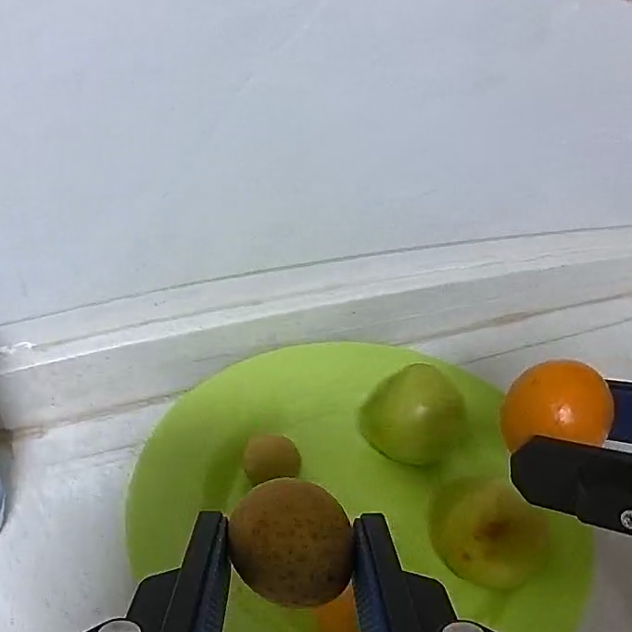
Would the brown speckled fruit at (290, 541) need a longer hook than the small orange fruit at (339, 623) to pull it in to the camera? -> no
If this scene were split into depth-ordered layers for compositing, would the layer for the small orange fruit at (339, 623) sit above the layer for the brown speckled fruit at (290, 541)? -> no
